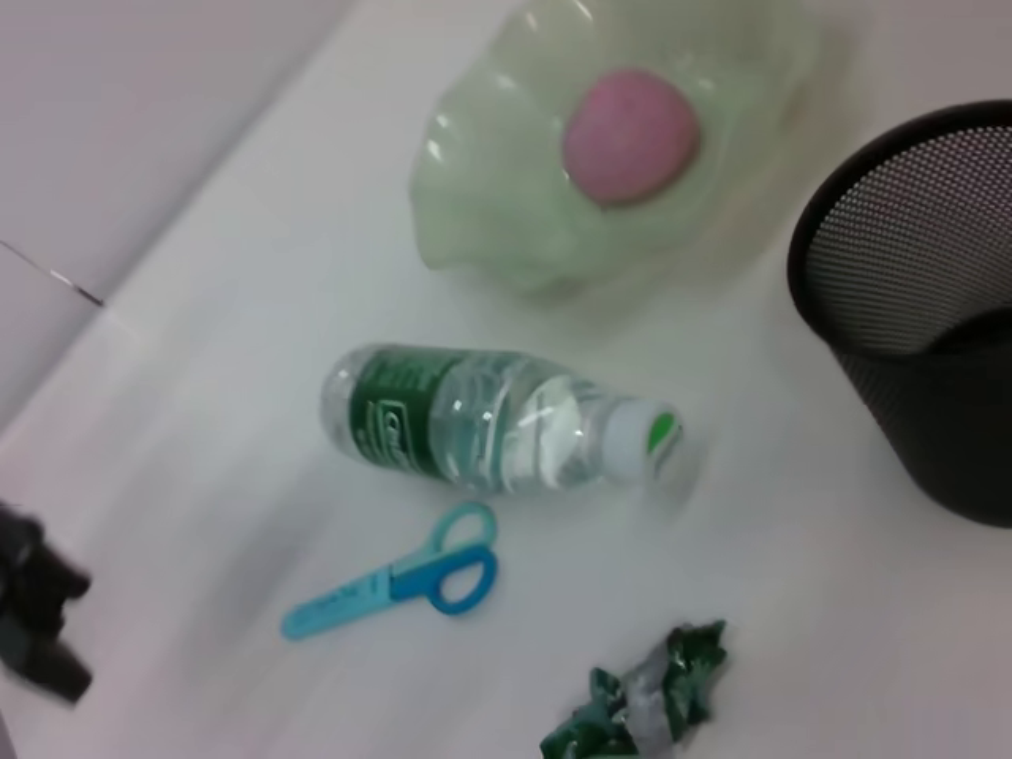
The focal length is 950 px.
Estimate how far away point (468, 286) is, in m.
0.522
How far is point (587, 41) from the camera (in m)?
0.513
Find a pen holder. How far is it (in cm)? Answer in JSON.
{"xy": [933, 285], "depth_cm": 30.7}
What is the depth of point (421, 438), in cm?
40.0
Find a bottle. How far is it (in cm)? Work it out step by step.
Location: (506, 435)
Edges: (504, 494), (518, 353)
Size in pixels = √((518 − 504)² + (494 − 353)²) = 142 px
Real size ≈ 5.8 cm
Distance = focal length × real size ÷ size in pixels = 950 × 5.8 ÷ 142 = 38.8 cm
